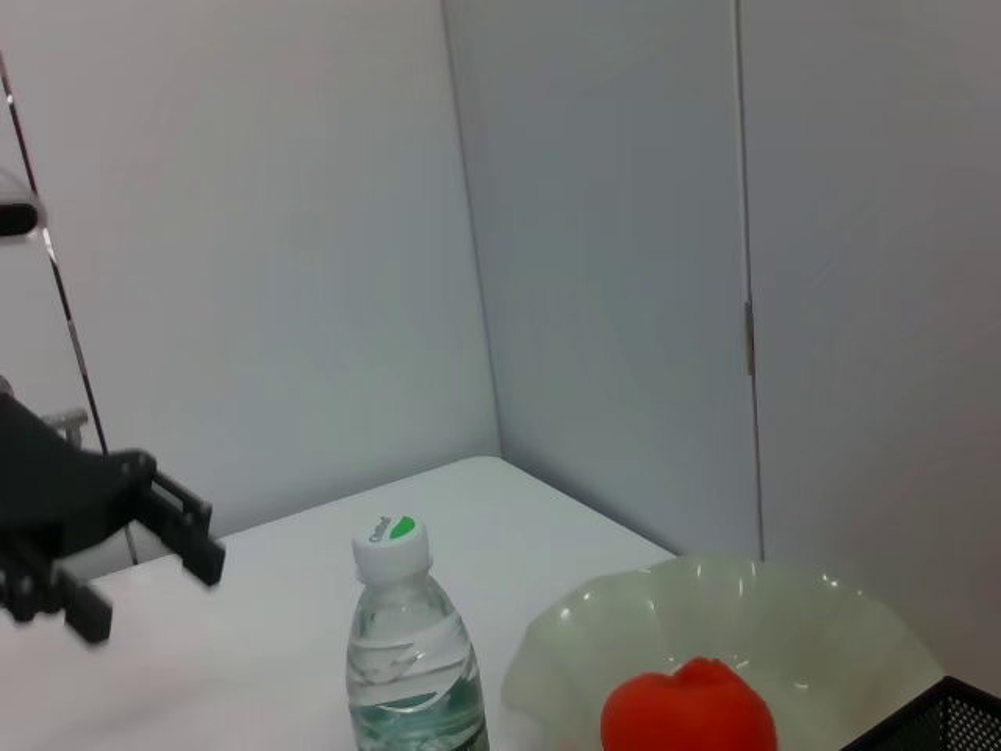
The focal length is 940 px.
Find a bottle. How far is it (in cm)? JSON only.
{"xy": [409, 642], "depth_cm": 40.4}
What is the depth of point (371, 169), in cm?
85.2
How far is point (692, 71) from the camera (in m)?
0.57
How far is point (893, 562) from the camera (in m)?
0.53
